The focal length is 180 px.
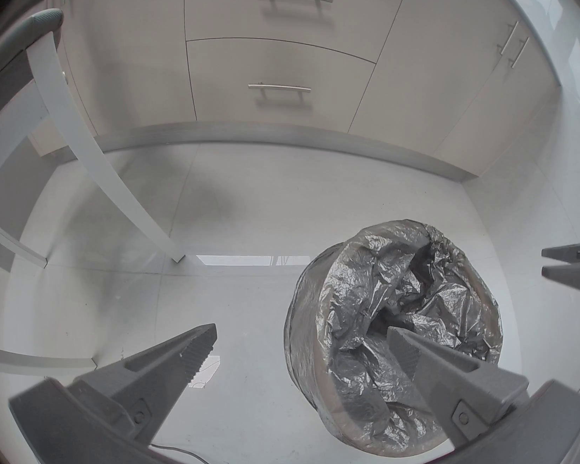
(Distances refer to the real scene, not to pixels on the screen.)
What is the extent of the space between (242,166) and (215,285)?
0.360 meters

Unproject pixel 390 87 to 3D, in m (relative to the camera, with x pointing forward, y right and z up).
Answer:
(0.381, 0.271, 0.401)

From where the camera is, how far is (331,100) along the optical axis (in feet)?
1.412

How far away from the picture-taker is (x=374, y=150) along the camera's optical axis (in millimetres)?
645

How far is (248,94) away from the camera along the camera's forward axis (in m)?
0.406

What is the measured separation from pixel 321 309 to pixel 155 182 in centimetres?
57.7

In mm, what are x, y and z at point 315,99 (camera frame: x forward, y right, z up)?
(428, 65, 360)

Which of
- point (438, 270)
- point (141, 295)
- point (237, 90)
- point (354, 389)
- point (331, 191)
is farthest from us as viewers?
point (331, 191)

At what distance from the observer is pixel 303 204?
19.45 inches

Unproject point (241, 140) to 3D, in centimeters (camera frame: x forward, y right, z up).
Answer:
(59.2, -17.2, 32.1)

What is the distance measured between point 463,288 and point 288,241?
34.8 cm

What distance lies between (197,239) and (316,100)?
47.3 centimetres

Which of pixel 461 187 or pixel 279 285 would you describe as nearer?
pixel 279 285

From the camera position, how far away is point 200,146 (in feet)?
1.848

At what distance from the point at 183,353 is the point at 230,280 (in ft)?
1.041

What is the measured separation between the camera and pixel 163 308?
1.024 ft

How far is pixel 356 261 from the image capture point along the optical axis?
0.148 m

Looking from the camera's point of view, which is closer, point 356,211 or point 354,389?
point 354,389

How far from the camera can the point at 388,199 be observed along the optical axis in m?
0.567

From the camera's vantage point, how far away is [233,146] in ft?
1.903

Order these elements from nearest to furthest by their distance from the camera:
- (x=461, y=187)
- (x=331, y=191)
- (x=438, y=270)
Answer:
(x=438, y=270)
(x=331, y=191)
(x=461, y=187)

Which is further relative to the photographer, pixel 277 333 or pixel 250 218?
pixel 250 218

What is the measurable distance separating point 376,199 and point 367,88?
1.102 ft
